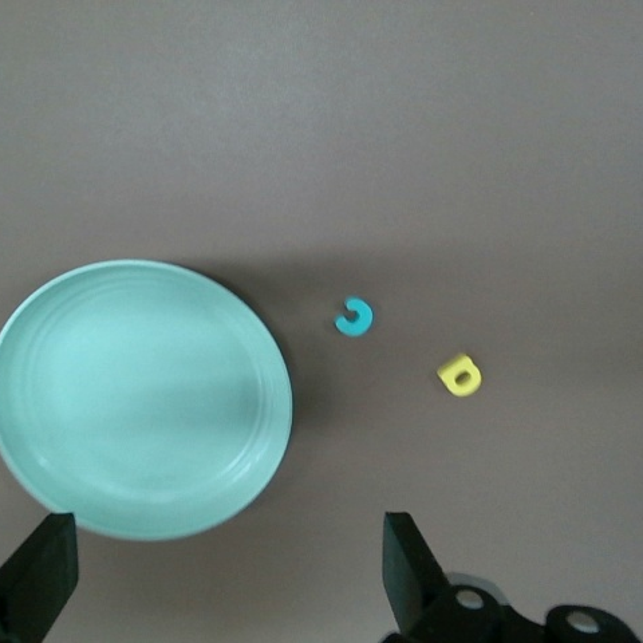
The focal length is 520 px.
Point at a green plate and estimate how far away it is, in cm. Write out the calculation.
Position in the image: (141, 398)
Edge pixels: (1, 330), (276, 467)
Size in pixels = √((276 − 1)² + (467 − 330)²) = 307 px
True size ≈ 19.7 cm
Distance from the camera = focal length × true size / size in pixels = 520 × 19.7 / 307 = 33.4 cm
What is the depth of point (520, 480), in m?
0.393
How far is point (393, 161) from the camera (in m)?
0.325
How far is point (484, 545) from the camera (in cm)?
40.9
